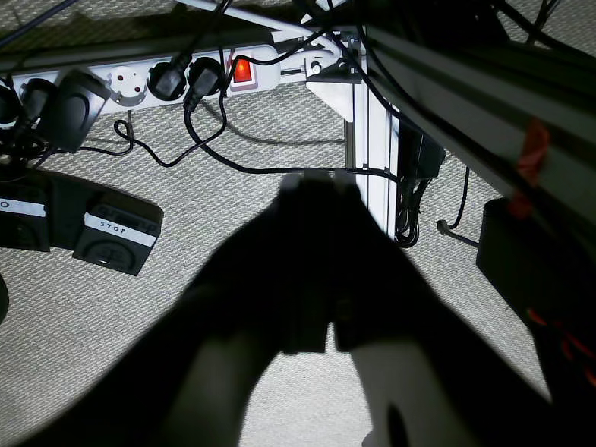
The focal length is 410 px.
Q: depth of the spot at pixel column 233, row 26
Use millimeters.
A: 368 millimeters
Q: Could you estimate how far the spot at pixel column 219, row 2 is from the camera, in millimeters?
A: 367 millimeters
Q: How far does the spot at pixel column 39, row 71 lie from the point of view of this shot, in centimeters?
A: 35.8 centimeters
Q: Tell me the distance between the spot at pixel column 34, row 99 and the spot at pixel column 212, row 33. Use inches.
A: 6.5 inches
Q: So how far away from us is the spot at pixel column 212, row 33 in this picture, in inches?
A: 14.6 inches
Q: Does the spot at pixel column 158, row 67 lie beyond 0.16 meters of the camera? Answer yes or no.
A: Yes
